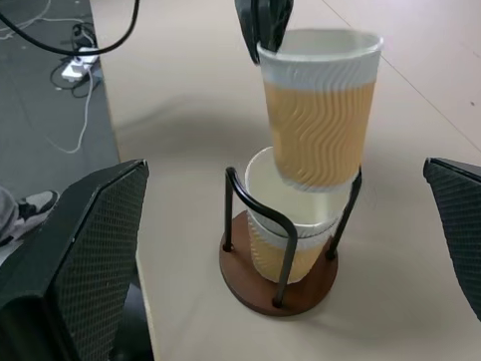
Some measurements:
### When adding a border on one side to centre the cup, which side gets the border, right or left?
right

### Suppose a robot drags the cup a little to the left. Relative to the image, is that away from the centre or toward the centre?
toward the centre

